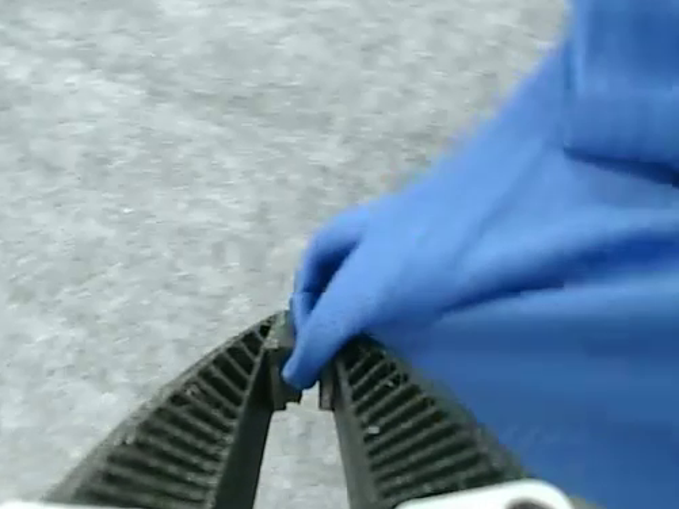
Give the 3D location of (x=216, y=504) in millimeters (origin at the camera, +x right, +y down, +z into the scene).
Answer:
(-16, 32, 82)

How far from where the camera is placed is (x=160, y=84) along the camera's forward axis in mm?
192

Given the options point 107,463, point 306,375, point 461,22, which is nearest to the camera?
point 107,463

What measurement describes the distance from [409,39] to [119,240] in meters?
0.111

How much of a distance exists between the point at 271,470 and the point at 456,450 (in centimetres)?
12.3

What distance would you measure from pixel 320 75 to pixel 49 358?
0.123 metres

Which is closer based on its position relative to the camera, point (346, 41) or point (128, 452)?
point (128, 452)

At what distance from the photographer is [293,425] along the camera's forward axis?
19.7cm

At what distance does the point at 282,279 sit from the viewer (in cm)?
19.5

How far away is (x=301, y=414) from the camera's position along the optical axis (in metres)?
0.197

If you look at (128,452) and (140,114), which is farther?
(140,114)

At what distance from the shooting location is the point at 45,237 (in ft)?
0.639

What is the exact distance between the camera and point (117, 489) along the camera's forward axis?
81 mm

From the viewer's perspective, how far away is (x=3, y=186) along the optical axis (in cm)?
19.4

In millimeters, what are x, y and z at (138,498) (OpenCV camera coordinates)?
(-25, 31, 80)

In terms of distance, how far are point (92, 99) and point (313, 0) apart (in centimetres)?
7.6

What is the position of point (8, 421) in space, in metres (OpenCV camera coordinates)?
(-0.104, 0.053, 0.197)

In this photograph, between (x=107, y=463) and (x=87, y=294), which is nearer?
(x=107, y=463)

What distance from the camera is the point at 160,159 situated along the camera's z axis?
193 millimetres

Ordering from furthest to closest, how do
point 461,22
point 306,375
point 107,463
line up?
point 461,22, point 306,375, point 107,463

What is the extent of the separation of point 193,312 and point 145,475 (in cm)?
11.4

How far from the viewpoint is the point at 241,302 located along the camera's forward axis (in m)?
0.195

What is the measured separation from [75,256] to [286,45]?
9.4 centimetres
